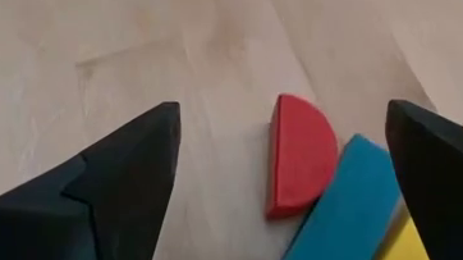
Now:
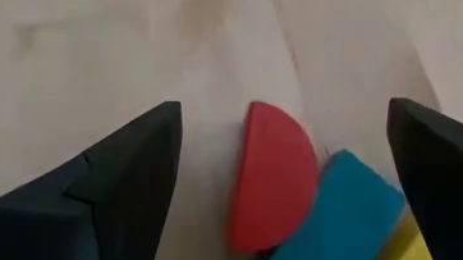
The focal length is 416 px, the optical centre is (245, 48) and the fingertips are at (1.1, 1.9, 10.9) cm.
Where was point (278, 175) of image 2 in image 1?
[306, 144]
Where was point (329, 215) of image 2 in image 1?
[349, 183]
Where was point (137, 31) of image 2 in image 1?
[174, 56]
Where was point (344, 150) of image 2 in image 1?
[357, 134]
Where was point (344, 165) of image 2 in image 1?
[357, 145]
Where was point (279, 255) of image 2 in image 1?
[310, 222]
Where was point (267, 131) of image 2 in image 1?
[295, 115]
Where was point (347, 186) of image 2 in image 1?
[361, 158]
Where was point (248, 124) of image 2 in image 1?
[279, 112]
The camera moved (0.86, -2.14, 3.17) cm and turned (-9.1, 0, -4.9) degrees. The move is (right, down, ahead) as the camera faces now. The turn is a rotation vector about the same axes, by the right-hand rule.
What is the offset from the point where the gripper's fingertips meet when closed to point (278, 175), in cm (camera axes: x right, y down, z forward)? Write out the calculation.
Same point in image 1: (306, 144)
Lens distortion: small
Without the rotation = (306, 144) rotated by (9.1, 0, 4.9) degrees = (299, 81)
Disparity in y = 81 - 175 = -94 px
Pixels from centre = 81 - 48 = 33 px
Depth = (focal length · move down - pixels from centre · move ahead) / disparity = (416 · (-2.14) - 33 · 3.17) / (-94) = (-890.24 - 104.61) / (-94) = -994.85 / (-94) = 10.6 cm
Right of the camera = (x - centre x) · depth / focal length = (278 - 245) · 10.6 / 416 = 0.8 cm
Down from the camera = (y - centre y) · depth / focal length = (175 - 48) · 10.6 / 416 = 3.2 cm
From the fingertips = (right, down, depth) - fingertips = (0.8, 3.2, 10.6) - (1.1, 1.9, 10.9) = (-0.3, 1.3, -0.3) cm
Between the fingers? maybe
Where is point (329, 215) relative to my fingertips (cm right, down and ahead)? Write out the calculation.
Same point in image 1: (349, 183)
Lens distortion: small
Without the rotation = (349, 183) rotated by (9.1, 0, 4.9) degrees = (336, 121)
Disparity in y = 121 - 215 = -94 px
Pixels from centre = 121 - 48 = 73 px
Depth = (focal length · move down - pixels from centre · move ahead) / disparity = (416 · (-2.14) - 73 · 3.17) / (-94) = (-890.24 - 231.41) / (-94) = -1121.65 / (-94) = 11.9 cm
Right of the camera = (x - centre x) · depth / focal length = (329 - 245) · 11.9 / 416 = 2.4 cm
Down from the camera = (y - centre y) · depth / focal length = (215 - 48) · 11.9 / 416 = 4.8 cm
From the fingertips = (right, down, depth) - fingertips = (2.4, 4.8, 11.9) - (1.1, 1.9, 10.9) = (1.3, 2.9, 1.0) cm
Between the fingers? no
